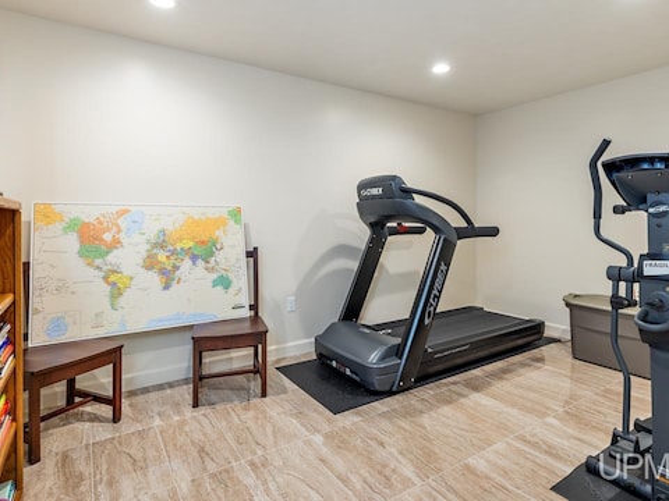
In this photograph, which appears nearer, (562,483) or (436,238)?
(562,483)

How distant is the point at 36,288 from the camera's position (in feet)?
8.23

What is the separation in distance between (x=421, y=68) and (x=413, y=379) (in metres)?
2.49

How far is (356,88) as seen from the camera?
3.81 m

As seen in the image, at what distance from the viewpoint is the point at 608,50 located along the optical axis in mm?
2948

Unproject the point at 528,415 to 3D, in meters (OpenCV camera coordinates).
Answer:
(1.21, 1.02, 2.45)

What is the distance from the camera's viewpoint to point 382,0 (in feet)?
7.58

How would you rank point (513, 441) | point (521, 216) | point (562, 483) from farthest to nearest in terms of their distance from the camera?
point (521, 216) → point (513, 441) → point (562, 483)

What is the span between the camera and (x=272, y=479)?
1897 millimetres

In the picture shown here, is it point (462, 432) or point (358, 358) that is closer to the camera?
point (462, 432)

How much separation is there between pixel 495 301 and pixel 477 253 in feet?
1.99

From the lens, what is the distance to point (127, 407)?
2643 millimetres

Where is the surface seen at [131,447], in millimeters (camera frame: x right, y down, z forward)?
(-1081, 1054, 2175)

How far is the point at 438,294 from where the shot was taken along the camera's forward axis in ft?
9.42

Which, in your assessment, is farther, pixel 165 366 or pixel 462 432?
pixel 165 366

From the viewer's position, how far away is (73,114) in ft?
8.74

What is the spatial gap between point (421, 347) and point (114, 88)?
9.11 feet

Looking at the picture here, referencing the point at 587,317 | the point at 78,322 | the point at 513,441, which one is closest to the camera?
the point at 513,441

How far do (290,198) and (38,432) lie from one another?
2280 mm

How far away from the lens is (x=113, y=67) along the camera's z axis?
2777 millimetres

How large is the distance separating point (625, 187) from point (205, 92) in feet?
9.22

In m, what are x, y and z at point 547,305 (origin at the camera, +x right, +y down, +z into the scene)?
(2.26, 0.58, 4.19)

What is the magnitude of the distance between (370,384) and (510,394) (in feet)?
3.24
